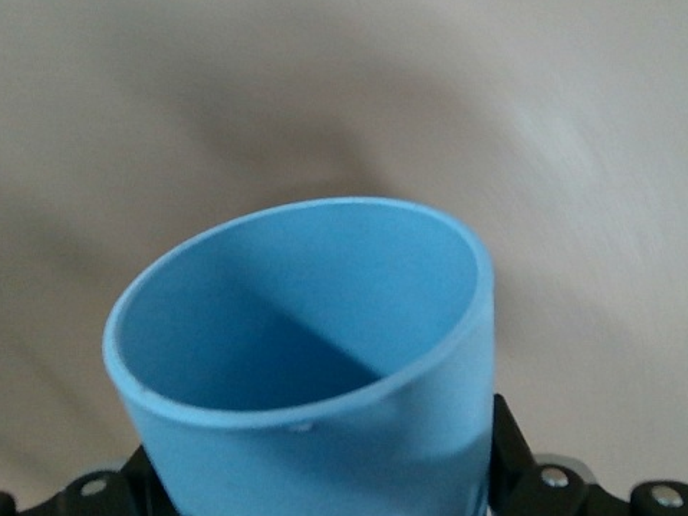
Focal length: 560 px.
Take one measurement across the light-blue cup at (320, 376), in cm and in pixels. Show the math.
True span ≈ 7.0 cm
Opposite edges: (111, 376), (491, 376)
Span in pixels = 491 - 111 = 380 px
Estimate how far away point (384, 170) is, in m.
0.205
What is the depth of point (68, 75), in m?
0.208
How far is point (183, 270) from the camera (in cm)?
13.1
